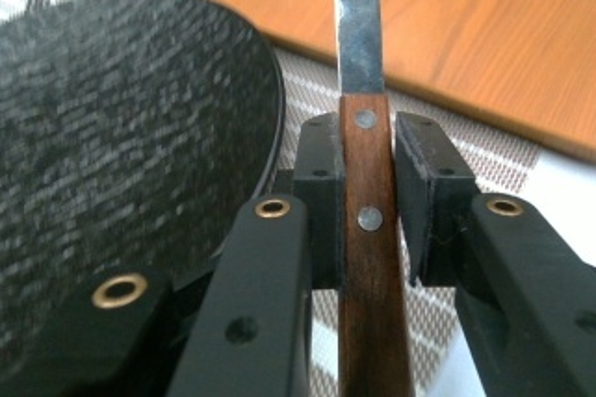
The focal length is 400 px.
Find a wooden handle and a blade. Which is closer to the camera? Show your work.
Wooden handle: at (374, 332), depth ≈ 8.6 cm
Blade: at (357, 2), depth ≈ 12.5 cm
Compare the depths: 8.6 < 12.5
Closer: wooden handle
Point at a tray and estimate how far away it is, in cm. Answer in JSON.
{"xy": [570, 45], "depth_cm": 18.2}
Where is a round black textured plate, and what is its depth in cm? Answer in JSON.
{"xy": [119, 104], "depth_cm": 18.8}
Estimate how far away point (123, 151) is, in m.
0.17
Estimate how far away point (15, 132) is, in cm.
18.5
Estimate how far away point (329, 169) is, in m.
0.09
